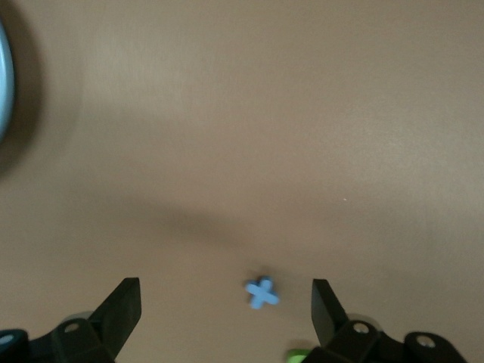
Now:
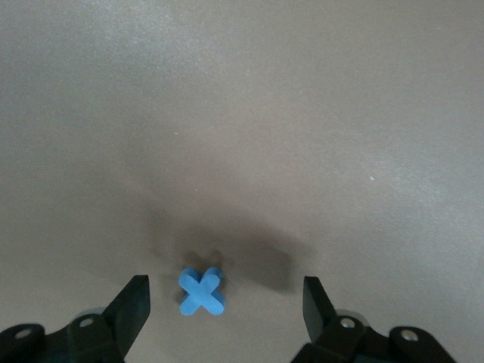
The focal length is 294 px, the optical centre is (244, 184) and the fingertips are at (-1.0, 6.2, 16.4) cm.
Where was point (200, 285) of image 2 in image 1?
[259, 288]
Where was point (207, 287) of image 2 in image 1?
[264, 288]
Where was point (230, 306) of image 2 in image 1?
[283, 297]
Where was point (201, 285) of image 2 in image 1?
[260, 288]
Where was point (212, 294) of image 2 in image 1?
[269, 292]
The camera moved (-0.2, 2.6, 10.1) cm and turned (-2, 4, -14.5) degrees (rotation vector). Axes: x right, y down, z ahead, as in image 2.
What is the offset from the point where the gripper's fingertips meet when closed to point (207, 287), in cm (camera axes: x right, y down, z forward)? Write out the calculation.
Same point in image 1: (264, 288)
Lens distortion: small, but the parallax is too slight for a reliable depth
Estimated depth ≈ 15.3 cm
Right of the camera = (x - centre x) × depth / focal length = (207 - 244) × 15.3 / 294 = -1.9 cm
Down from the camera = (y - centre y) × depth / focal length = (287 - 184) × 15.3 / 294 = 5.4 cm
From the fingertips = (right, down, depth) - fingertips = (-1.9, 5.4, 15.3) - (-1.0, 6.2, 16.4) = (-0.9, -0.8, -1.1) cm
Would closing now pinch that exact spot? yes
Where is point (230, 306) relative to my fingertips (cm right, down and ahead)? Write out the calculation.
Same point in image 1: (283, 297)
Lens distortion: small
With the camera's turn undone = (283, 297) rotated by (2, -4, 14.5) degrees = (234, 289)
Parallax in y = 289 - 306 = -17 px
Pixels from centre = 289 - 184 = 105 px
Depth = (focal length × move down - pixels from centre × move ahead) / parallax = (294 × 2.6 - 105 × 10.1) / (-17) = (764.4 - 1060.5) / (-17) = -296.1 / (-17) = 17.4 cm
Right of the camera = (x - centre x) × depth / focal length = (230 - 244) × 17.4 / 294 = -0.8 cm
Down from the camera = (y - centre y) × depth / focal length = (306 - 184) × 17.4 / 294 = 7.2 cm
From the fingertips = (right, down, depth) - fingertips = (-0.8, 7.2, 17.4) - (-1.0, 6.2, 16.4) = (0.2, 1.0, 1.0) cm
Would closing now pinch that exact spot? maybe
